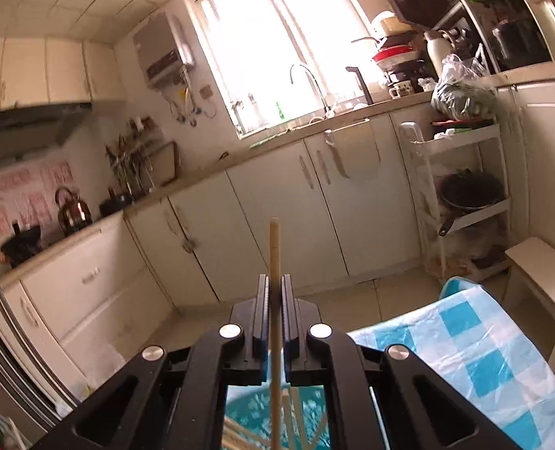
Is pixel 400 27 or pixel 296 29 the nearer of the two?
pixel 400 27

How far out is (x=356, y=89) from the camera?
1.318 metres

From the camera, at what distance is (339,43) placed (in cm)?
124.8

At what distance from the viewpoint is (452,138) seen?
59.2 cm

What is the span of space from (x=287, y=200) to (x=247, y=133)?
75.0 centimetres

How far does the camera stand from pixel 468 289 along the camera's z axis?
320 millimetres

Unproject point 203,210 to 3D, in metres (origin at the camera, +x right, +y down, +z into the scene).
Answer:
(-0.355, -0.068, 1.162)

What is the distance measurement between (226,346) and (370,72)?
1.657m

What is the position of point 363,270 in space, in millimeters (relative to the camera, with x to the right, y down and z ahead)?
(409, 218, 1112)

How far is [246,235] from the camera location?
3.807 ft

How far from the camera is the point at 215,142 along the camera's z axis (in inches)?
62.23

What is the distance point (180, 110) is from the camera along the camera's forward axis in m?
1.528

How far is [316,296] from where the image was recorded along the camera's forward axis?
1189 mm

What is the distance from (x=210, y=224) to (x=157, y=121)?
1.036 meters

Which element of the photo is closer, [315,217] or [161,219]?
[315,217]

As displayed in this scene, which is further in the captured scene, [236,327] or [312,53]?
[312,53]

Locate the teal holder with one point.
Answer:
(255, 409)

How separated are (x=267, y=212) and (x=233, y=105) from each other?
88.7 centimetres
